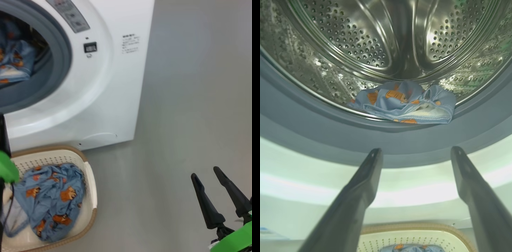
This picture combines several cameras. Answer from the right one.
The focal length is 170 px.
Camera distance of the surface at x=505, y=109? 13.3 centimeters
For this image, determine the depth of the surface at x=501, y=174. 19.0 centimeters
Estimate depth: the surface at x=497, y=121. 13.6 centimeters
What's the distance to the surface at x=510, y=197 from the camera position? 23.0 centimeters
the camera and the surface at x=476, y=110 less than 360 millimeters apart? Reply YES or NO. YES
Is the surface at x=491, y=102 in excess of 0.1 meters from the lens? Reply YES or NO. YES
